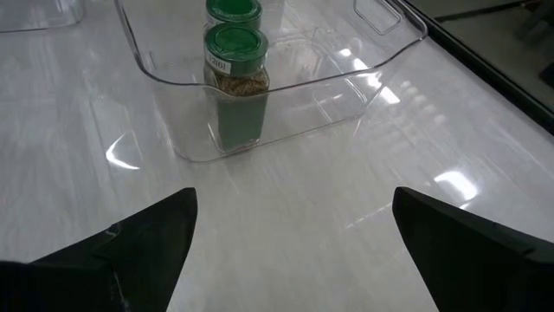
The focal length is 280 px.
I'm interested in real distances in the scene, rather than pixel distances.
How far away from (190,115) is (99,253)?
248 mm

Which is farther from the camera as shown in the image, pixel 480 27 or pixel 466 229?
pixel 480 27

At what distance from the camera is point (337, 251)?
238mm

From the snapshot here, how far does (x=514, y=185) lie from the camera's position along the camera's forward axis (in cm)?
31.1

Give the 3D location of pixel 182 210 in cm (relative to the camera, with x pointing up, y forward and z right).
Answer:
(-1.8, 9.1, -3.0)

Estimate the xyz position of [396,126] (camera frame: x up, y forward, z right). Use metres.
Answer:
(0.034, 0.333, 0.144)

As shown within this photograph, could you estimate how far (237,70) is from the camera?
0.633 ft

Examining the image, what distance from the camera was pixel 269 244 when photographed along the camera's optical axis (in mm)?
233

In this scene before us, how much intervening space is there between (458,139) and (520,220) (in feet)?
0.346

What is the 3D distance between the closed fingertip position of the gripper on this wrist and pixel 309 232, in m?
0.144

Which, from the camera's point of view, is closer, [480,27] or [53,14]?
[53,14]

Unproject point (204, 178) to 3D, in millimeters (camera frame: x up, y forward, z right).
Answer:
(-21, 258, -65)

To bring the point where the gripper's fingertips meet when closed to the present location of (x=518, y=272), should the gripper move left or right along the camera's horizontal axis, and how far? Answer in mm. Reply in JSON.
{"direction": "right", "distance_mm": 41}

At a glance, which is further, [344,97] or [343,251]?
[344,97]

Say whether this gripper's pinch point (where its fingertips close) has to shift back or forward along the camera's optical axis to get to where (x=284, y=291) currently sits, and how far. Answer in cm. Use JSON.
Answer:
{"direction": "forward", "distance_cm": 10.6}

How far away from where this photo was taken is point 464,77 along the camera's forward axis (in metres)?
0.413

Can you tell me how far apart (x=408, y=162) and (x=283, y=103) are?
15.2 cm

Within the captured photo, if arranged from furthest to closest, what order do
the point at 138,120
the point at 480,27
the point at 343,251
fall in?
the point at 480,27, the point at 138,120, the point at 343,251

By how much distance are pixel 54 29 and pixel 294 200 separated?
13.78 inches

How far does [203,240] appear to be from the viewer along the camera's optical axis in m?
0.227

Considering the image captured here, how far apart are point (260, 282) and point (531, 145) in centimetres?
37.7

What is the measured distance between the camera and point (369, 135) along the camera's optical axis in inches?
12.53

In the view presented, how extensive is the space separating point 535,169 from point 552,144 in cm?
6.6

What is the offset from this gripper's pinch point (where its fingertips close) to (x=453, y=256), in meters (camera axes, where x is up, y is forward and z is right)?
(-0.009, -0.032, 0.039)

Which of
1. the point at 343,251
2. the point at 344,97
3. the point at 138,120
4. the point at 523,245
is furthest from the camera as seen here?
the point at 344,97

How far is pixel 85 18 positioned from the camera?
1.170 ft

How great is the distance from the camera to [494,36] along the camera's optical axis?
2285 mm
